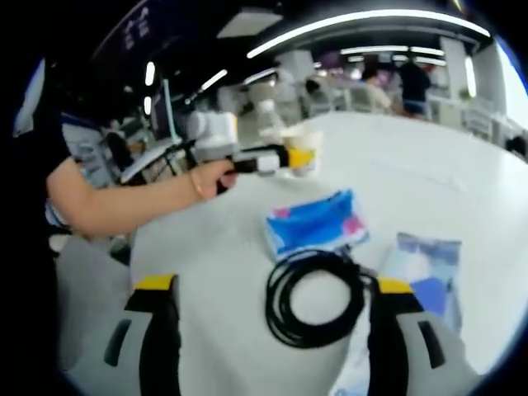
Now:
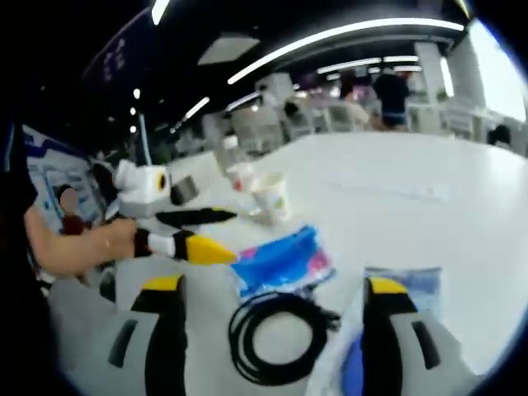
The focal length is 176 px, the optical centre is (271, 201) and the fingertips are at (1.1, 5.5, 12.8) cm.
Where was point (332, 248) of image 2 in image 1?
[366, 213]
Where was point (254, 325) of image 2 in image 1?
[291, 283]
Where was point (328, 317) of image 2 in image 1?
[367, 275]
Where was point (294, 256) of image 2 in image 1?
[329, 218]
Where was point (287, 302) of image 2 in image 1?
[325, 260]
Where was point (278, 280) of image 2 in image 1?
[314, 239]
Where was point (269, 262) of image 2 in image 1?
[305, 222]
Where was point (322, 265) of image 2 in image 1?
[358, 227]
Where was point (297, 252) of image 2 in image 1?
[332, 215]
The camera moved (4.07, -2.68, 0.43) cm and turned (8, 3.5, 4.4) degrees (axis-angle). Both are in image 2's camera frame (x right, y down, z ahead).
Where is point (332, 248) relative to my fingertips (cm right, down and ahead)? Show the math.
Match in image 1: (366, 213)
Lens distortion: too large to triangulate
Depth by eye ≈ 24.2 cm
Right of the camera ≈ 9.1 cm
Down from the camera ≈ 7.0 cm
Offset = (right, down, depth) - fingertips = (9.1, 7.0, 24.2) - (1.1, 5.5, 12.8) = (8.0, 1.5, 11.4) cm
Between the fingers? no
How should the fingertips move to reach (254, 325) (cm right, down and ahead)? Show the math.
Match in image 1: (291, 283)
Lens distortion: too large to triangulate
Depth by eye ≈ 16.2 cm
Right of the camera ≈ -1.9 cm
Down from the camera ≈ 14.1 cm
Offset = (right, down, depth) - fingertips = (-1.9, 14.1, 16.2) - (1.1, 5.5, 12.8) = (-3.0, 8.6, 3.4) cm
Between the fingers? no
